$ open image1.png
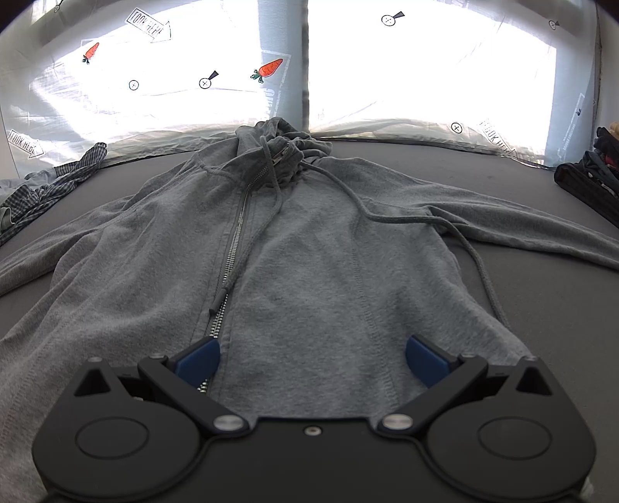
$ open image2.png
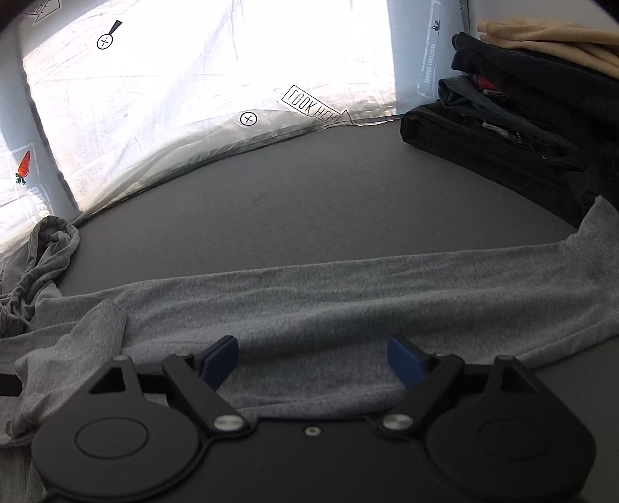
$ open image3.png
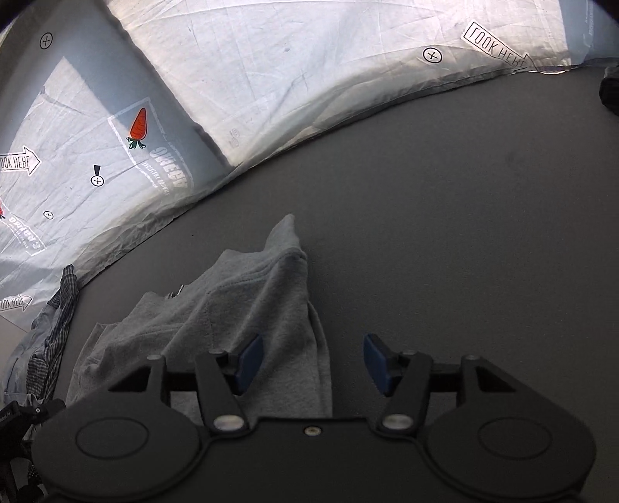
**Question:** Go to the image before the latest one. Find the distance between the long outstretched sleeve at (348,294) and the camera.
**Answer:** 19 centimetres, roughly.

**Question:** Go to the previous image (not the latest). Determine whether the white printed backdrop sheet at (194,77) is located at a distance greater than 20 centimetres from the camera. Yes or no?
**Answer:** yes

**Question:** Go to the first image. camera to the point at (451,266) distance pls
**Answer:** Its depth is about 19 centimetres.

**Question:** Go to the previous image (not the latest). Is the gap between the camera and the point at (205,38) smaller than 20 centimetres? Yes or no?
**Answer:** no

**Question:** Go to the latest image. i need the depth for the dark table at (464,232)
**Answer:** Approximately 21 centimetres.

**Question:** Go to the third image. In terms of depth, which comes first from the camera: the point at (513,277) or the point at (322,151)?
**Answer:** The point at (513,277) is closer.

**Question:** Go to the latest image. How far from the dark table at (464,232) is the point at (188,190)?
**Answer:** Best guess: 42 centimetres.

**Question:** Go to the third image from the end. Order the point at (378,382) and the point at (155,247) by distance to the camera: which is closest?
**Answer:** It's the point at (378,382).

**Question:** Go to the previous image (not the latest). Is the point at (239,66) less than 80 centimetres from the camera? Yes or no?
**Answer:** yes

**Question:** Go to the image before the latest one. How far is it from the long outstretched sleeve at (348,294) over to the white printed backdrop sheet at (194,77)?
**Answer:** Best guess: 42 centimetres.

